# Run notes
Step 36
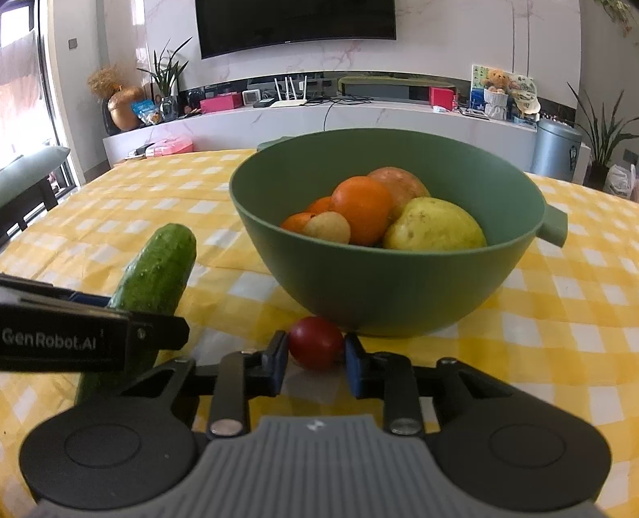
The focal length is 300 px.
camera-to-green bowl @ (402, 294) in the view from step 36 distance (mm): 121
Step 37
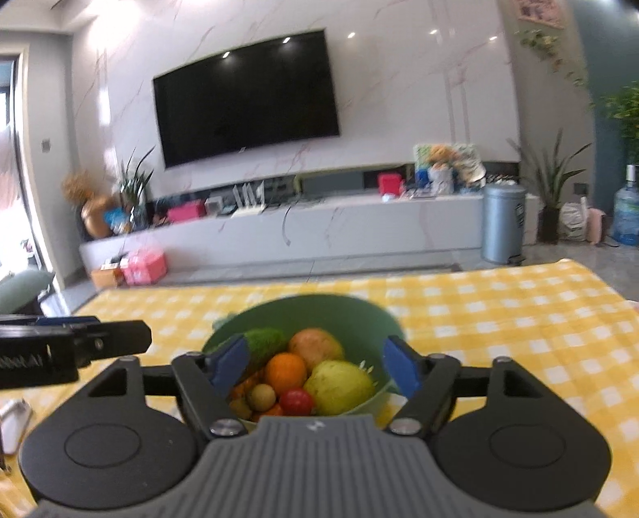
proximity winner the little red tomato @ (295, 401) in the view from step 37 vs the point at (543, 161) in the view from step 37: little red tomato @ (295, 401) in the view from step 37
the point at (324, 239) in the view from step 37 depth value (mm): 1738
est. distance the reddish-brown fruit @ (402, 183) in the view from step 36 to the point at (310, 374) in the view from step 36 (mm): 146
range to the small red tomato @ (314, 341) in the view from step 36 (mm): 135
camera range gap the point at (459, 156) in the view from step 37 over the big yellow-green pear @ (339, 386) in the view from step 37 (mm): 1413
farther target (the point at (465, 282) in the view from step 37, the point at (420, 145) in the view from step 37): point at (420, 145) in the view from step 37
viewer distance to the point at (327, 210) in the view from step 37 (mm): 1676
